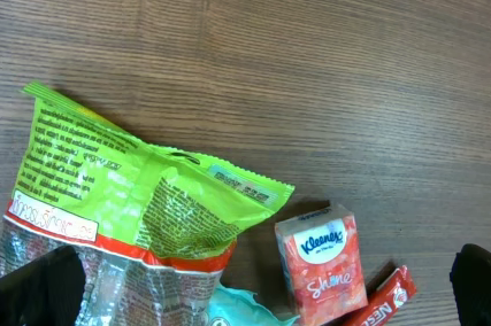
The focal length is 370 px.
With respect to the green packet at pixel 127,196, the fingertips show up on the right side of the frame.
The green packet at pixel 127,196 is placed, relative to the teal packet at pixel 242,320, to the left in this shot.
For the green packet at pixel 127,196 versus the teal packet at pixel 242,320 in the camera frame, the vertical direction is up.
